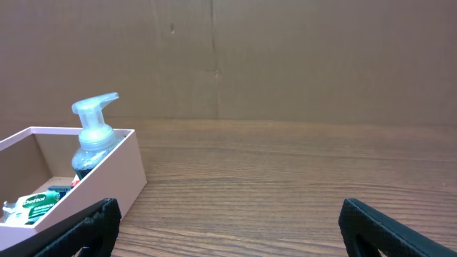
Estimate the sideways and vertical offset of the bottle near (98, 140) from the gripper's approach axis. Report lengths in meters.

0.166 meters to the left and 0.067 meters down

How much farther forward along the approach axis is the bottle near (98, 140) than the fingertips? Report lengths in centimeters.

About 19.0 centimeters

